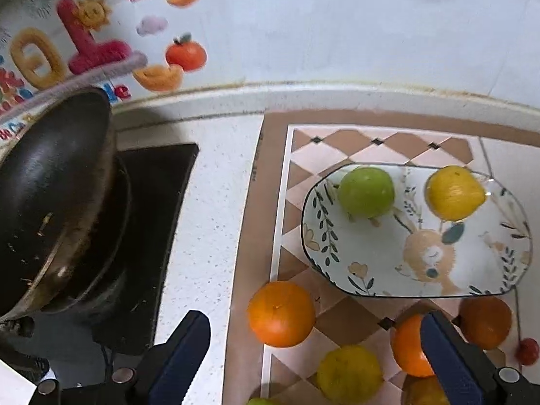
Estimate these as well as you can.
Going sideways from the right border of the picture to the yellow lemon, would the path cross the yellow fruit seen at 349,375's horizontal position?
[A] yes
[B] no
=> B
If the yellow lemon had been mistakenly moved to exactly where the green apple is, which way would it need to go back in the image, right or left?
[A] right
[B] left
=> A
Which way should I slide the picture under the crop box to centre the oval patterned plate seen at 482,275, left or right?
[A] right
[B] left
=> B
If the items were numbered upward starting from the bottom of the picture, which of the yellow fruit seen at 349,375 or the green apple gets the larger number?
[A] the yellow fruit
[B] the green apple
=> B
